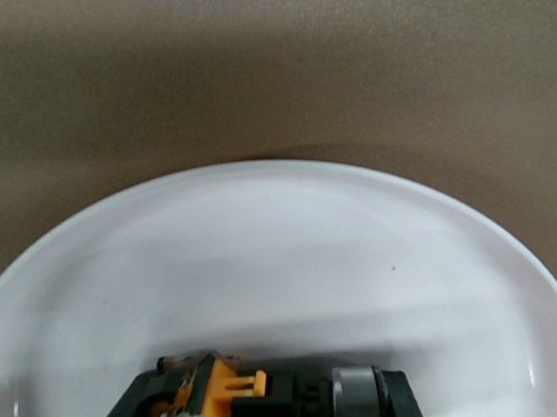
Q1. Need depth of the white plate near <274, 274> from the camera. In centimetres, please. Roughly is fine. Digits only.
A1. 14

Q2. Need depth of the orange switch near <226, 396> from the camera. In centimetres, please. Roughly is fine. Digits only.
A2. 13

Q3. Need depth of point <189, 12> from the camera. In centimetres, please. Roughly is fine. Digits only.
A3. 12

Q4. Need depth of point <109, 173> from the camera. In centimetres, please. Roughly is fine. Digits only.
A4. 13

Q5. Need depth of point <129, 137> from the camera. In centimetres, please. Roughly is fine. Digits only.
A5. 13

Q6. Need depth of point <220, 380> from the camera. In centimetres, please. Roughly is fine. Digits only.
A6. 14

